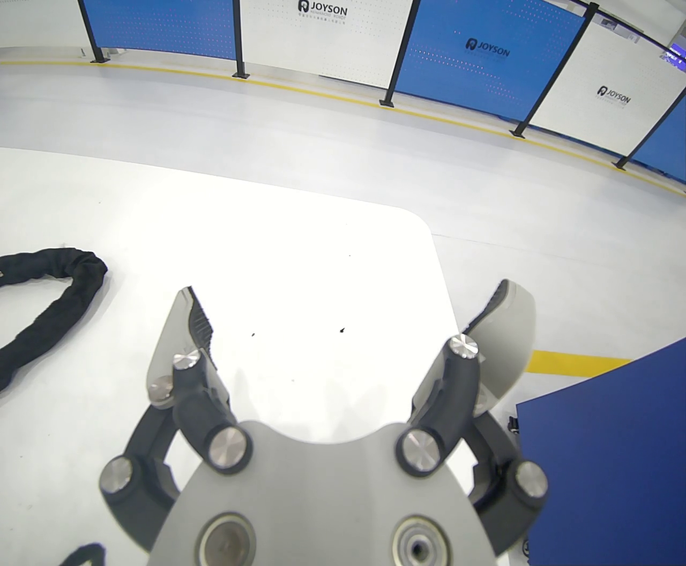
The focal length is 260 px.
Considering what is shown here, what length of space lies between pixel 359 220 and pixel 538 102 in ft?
10.40

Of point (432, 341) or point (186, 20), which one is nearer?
point (432, 341)

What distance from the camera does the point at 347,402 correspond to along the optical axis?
0.771 ft

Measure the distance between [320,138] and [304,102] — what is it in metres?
0.62

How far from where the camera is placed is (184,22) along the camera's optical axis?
2081 millimetres

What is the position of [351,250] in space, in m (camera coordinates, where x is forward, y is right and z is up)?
(0.354, 0.032, 0.034)

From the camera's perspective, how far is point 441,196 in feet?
5.26

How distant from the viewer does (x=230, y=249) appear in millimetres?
324

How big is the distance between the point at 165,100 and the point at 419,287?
97.21 inches

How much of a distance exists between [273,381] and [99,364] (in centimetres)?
15.3

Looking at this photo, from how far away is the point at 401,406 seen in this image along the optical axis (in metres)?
0.24

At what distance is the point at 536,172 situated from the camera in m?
2.04

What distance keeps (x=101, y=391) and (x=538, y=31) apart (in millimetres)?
3337

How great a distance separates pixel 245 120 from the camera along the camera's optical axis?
6.026 ft

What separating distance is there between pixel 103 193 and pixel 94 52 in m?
3.46

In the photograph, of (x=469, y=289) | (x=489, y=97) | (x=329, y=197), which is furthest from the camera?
(x=489, y=97)

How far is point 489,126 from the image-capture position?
2.49 m

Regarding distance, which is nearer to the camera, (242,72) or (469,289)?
(469,289)

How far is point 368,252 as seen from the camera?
35.6cm

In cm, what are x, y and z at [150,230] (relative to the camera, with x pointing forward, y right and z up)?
(32.4, -22.3, 5.7)

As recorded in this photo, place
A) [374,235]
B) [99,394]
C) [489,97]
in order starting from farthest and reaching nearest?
[489,97]
[374,235]
[99,394]

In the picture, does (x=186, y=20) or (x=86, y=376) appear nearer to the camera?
(x=86, y=376)

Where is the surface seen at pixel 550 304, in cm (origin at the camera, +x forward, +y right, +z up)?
(120.2, 111.8, -14.1)
